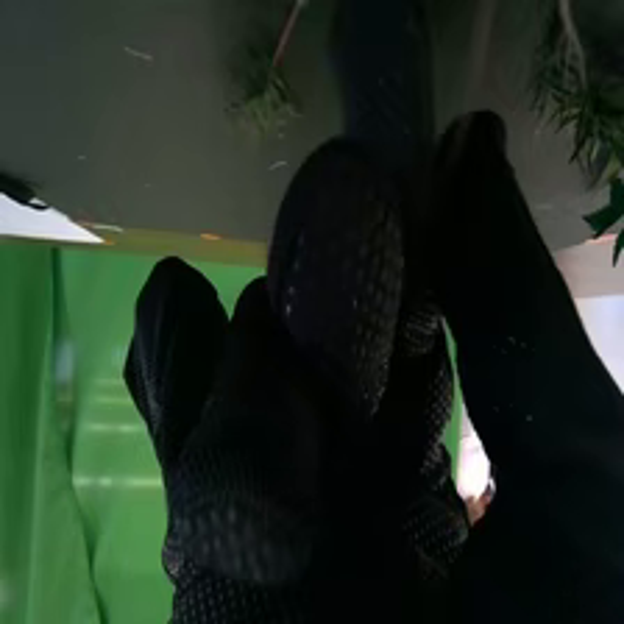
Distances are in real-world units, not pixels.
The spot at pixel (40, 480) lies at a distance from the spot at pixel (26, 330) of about 32 centimeters.
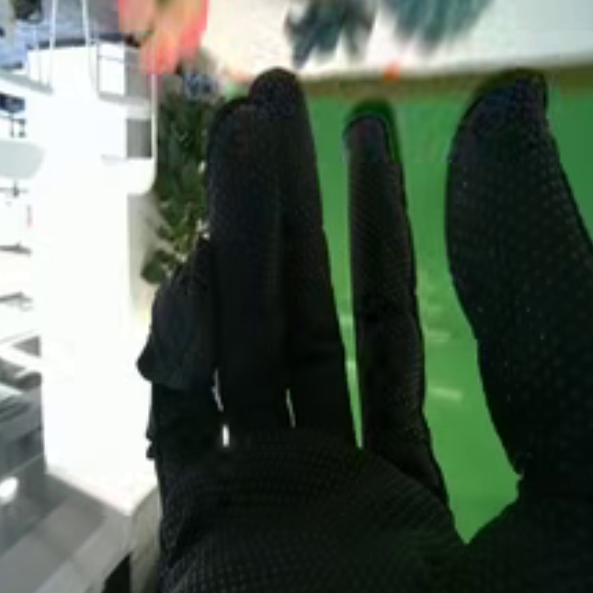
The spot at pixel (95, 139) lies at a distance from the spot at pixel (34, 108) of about 56 centimeters.
